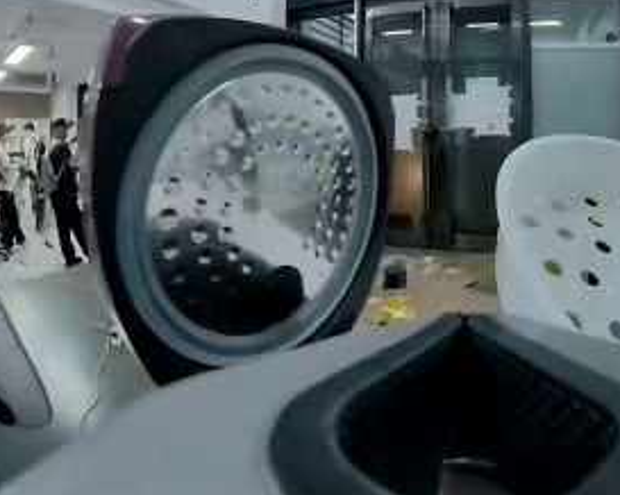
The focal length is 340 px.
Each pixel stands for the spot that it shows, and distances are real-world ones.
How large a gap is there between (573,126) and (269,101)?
10.134ft

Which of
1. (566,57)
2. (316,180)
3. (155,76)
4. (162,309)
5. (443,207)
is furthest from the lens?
(443,207)

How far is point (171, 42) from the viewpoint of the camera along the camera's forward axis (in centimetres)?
16.7

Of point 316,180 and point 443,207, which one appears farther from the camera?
point 443,207

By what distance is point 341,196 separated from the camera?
322 millimetres

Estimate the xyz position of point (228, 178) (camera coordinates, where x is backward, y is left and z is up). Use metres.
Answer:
(-0.243, 0.056, 0.045)

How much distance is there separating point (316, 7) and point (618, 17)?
3.134m

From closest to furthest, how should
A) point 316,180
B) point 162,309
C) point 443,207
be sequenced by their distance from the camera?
point 162,309 → point 316,180 → point 443,207

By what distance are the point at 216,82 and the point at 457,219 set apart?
3.213m

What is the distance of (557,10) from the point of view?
191.8cm

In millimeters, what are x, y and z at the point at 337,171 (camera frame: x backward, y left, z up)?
(-308, -22, 67)

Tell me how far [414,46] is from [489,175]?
146.9 centimetres

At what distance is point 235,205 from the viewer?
0.252 metres

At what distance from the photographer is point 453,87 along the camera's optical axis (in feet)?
8.836

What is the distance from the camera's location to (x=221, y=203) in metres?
0.244

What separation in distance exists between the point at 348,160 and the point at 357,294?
0.132 meters

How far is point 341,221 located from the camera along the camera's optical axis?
1.086 feet

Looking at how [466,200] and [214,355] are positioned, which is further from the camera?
[466,200]

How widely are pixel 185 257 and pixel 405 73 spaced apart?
3.283 m

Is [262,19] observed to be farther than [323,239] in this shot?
Yes

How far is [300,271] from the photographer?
31.0 cm

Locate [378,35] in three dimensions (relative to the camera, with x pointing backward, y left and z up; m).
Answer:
(-2.965, -0.546, 2.090)

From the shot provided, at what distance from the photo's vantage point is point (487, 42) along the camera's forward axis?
237.0 centimetres
